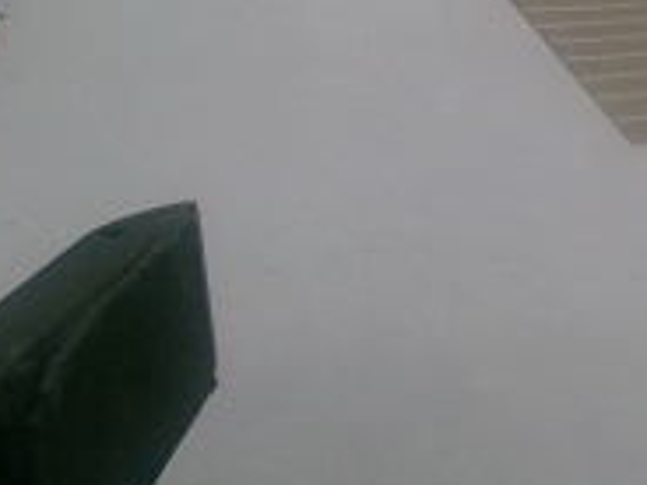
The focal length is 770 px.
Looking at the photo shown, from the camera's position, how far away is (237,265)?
7.76 inches

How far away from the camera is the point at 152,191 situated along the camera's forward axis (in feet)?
0.717

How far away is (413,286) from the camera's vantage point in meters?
0.187

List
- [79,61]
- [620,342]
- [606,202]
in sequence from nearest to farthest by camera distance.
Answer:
[620,342], [606,202], [79,61]

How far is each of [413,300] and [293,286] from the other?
2.9cm

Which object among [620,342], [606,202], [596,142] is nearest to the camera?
[620,342]

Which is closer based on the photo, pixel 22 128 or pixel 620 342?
pixel 620 342

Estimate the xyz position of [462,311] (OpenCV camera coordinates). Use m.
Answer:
(0.033, 0.016, 0.181)

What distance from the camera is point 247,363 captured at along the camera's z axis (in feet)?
0.572

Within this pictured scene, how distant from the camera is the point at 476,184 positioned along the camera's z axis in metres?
0.214

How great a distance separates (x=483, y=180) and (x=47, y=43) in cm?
15.9

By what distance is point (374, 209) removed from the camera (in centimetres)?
20.9

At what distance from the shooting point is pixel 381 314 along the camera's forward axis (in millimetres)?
181

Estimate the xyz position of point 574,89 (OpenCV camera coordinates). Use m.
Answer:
(0.085, -0.052, 0.247)

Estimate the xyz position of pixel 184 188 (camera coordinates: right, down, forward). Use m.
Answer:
(-0.036, -0.015, 0.220)

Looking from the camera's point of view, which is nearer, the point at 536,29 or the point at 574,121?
the point at 574,121

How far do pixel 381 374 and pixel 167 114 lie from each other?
0.118 m

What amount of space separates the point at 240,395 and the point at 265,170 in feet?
0.248

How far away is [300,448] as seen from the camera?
0.158 metres

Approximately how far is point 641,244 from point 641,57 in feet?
0.330

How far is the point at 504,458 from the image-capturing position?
15.1 cm

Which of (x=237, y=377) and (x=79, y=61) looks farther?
(x=79, y=61)

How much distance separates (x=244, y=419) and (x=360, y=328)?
33mm
